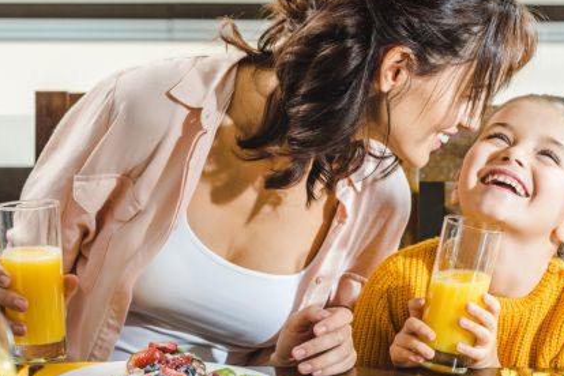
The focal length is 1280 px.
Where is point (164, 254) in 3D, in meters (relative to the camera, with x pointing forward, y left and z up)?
(1.97, 0.18, -0.10)

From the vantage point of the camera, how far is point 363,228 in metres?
2.09

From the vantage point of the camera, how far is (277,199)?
81.6 inches

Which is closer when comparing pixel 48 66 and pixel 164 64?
pixel 164 64

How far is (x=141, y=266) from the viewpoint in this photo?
193 centimetres

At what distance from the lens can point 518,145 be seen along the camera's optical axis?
1.97m

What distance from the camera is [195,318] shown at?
2016mm

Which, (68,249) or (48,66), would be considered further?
(48,66)

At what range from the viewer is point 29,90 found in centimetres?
284

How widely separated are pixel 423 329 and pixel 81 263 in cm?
60

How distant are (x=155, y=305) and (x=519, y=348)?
0.57 m

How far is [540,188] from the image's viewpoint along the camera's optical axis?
1961mm

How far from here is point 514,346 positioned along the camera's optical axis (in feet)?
6.51

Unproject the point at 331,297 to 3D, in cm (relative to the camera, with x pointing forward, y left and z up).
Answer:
(206, -8, -18)

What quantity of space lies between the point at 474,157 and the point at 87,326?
2.11 ft

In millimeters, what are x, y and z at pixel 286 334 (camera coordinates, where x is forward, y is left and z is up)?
(1758, -7, -201)

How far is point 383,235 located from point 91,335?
507mm

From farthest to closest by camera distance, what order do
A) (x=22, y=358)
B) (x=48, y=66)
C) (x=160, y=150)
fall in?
(x=48, y=66) > (x=160, y=150) > (x=22, y=358)

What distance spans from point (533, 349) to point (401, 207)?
0.32 metres

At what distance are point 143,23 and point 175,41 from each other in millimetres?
113

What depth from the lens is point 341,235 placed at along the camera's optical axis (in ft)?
6.70

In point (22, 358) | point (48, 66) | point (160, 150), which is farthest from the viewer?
point (48, 66)
